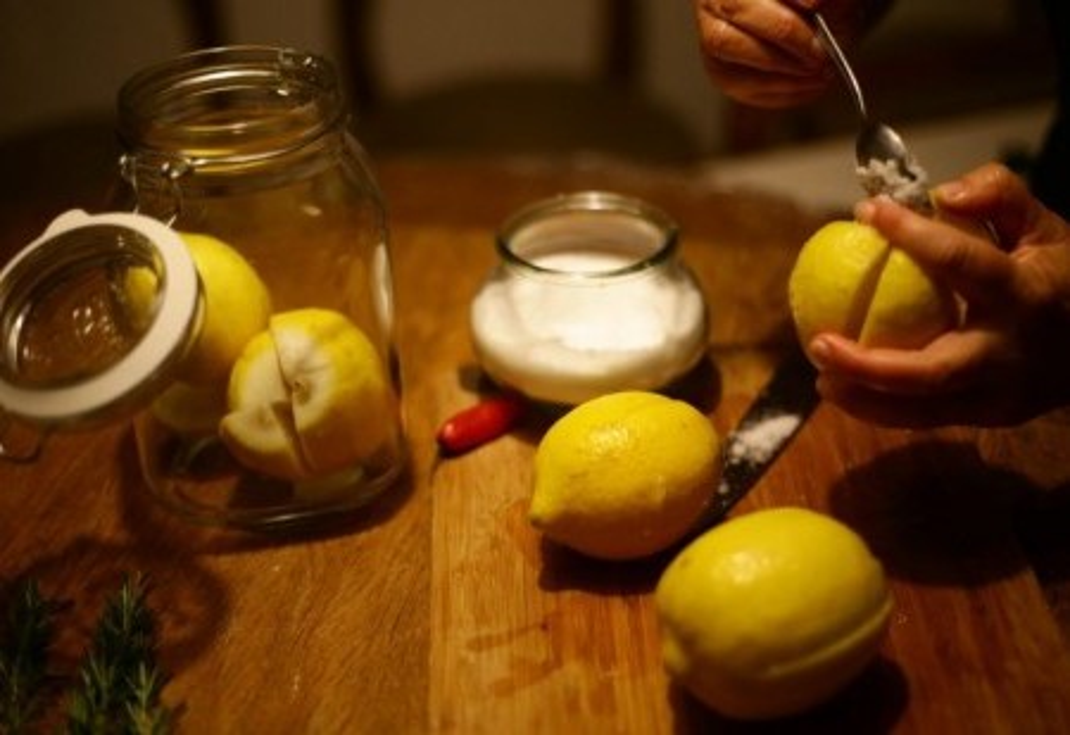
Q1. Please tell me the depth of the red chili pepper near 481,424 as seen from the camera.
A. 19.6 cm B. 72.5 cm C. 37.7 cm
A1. B

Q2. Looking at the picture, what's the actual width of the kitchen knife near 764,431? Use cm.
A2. 2.3 cm

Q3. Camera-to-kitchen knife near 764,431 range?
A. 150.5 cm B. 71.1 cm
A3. B

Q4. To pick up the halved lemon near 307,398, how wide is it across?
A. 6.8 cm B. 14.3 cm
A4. A

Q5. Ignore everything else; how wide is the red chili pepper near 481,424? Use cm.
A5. 1.7 cm

